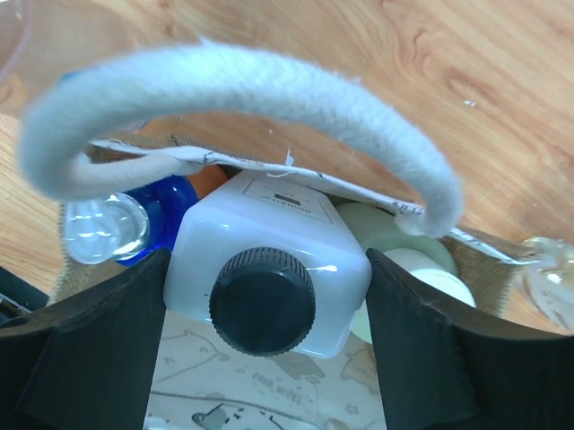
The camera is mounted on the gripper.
Operator: So how far is the point at <406, 33> from the point at <269, 262>, in inches?
Robot: Estimated: 10.2 inches.
Operator: What's the straight distance from the point at <286, 233> over to the point at <294, 286>, in inches?
Robot: About 0.8 inches apart.
Operator: Is the point at <269, 262> more in the foreground than the point at <498, 124>? Yes or no?
Robot: Yes.
Operator: Quick one: depth of the point at <486, 263>, in inches?
Robot: The point at <486, 263> sits about 6.3 inches away.
Operator: If I'm looking through this camera, how far away is the point at <286, 233>, in inches?
Robot: That's 5.0 inches.
Operator: Estimate the camera's range to the point at <406, 33>. In inches, please.
Robot: I'd say 11.2 inches.
